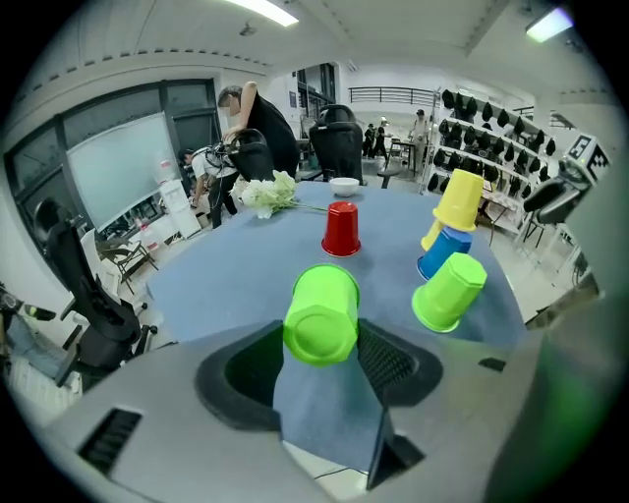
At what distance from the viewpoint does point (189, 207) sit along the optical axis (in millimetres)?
1720

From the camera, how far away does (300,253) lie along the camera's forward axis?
0.277 m

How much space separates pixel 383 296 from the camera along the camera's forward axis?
0.196 m

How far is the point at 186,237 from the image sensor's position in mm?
1785

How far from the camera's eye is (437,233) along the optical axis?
22.5cm

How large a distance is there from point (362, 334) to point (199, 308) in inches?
9.39

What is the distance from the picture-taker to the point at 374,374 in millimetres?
69

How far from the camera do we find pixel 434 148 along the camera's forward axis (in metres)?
1.515

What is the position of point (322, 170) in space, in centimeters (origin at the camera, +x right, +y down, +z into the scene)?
(3.9, -63.8, 110.2)

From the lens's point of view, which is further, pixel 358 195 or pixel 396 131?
pixel 396 131

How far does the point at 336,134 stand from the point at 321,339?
107.0cm

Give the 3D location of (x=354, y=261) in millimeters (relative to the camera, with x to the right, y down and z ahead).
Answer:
(63, 21, 253)

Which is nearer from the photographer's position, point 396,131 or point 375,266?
point 375,266

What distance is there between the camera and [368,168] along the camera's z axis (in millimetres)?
3291

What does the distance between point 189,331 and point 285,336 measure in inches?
7.27

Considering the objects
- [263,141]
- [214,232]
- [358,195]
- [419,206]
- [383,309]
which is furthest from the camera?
[263,141]

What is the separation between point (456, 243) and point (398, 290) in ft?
0.350
